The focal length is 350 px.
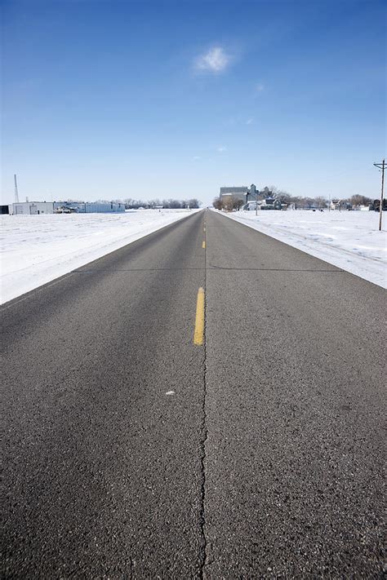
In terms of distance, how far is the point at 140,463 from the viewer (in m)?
2.35

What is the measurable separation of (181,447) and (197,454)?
134 millimetres

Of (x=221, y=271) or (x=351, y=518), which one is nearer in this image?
(x=351, y=518)

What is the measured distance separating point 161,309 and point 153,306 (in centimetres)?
23

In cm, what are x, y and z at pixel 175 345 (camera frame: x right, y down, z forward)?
(-22, 69, 441)

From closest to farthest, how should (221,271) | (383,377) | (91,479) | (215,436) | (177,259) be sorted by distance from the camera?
1. (91,479)
2. (215,436)
3. (383,377)
4. (221,271)
5. (177,259)

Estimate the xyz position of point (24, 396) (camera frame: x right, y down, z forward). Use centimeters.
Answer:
(-158, 99, 329)

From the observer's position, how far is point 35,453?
98.0 inches

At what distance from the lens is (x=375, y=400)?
10.3 ft

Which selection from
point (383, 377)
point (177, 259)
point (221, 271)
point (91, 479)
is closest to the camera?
point (91, 479)

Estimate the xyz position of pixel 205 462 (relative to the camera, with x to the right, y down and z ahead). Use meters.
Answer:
(0.08, 1.15, 2.36)

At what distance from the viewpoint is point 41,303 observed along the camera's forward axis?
653 cm

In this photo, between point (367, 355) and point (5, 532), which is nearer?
point (5, 532)

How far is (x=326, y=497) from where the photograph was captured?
2082 mm

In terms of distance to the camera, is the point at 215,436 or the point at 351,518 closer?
the point at 351,518

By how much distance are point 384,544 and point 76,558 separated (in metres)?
1.54

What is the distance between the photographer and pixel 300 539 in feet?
5.94

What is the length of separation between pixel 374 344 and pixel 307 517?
9.99 feet

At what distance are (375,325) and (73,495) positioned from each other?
15.0 ft

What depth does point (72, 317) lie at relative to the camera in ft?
18.6

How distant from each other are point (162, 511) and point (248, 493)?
523 mm

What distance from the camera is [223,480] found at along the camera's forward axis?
7.24 ft

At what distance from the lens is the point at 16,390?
11.1ft
